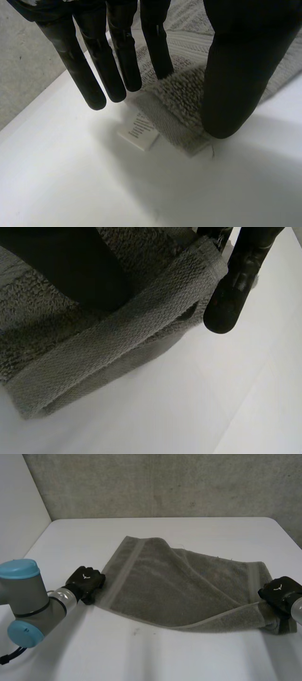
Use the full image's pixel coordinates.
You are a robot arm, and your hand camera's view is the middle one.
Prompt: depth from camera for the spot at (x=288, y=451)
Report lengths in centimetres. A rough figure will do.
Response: 31 centimetres

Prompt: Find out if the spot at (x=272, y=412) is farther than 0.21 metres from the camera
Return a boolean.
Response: True

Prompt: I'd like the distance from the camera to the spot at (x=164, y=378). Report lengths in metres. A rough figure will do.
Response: 0.20 metres

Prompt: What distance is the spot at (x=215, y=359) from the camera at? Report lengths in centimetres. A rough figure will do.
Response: 25 centimetres

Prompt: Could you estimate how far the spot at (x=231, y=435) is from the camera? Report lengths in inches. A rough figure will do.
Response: 10 inches

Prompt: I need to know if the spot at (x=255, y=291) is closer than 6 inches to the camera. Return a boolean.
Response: False

